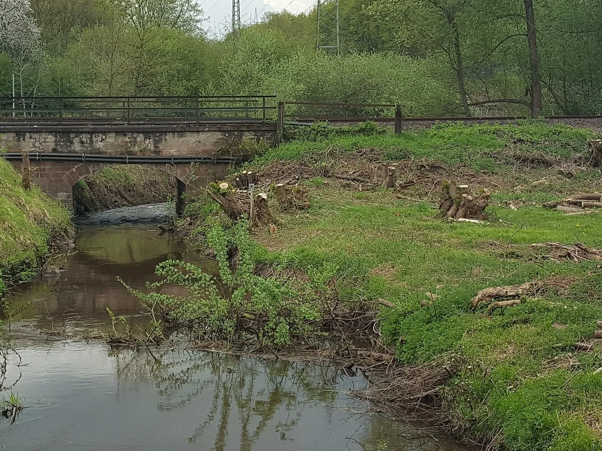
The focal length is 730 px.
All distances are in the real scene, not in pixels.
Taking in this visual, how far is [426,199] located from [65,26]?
33867 millimetres

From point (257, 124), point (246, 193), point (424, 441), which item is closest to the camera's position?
point (424, 441)

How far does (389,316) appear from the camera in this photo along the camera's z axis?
1019cm

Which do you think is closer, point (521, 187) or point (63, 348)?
point (63, 348)

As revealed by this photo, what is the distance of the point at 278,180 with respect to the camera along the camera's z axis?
21.2 metres

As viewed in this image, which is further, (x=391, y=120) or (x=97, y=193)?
(x=97, y=193)

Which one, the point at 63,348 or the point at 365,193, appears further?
the point at 365,193

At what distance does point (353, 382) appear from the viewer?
31.5ft

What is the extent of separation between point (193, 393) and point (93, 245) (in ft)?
42.3

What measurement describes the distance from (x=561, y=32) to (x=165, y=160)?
57.8 feet

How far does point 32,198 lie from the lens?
20879 mm

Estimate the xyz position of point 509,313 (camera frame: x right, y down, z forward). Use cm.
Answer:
(251, 106, 906)

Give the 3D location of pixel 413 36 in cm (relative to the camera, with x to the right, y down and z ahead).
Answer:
(521, -877, 3425)

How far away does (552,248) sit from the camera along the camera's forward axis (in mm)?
12246

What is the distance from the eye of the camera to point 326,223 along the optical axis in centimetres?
1571

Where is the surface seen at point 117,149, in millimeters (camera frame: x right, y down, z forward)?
(-6348, -2644, 24857)

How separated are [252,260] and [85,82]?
2738 cm

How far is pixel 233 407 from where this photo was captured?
8869mm

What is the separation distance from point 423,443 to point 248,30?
34.5 meters

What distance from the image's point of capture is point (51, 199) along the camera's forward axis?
79.0 feet

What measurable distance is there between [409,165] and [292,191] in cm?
479

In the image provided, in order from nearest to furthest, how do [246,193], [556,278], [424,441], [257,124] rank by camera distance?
[424,441] < [556,278] < [246,193] < [257,124]

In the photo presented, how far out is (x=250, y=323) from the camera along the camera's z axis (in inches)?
430
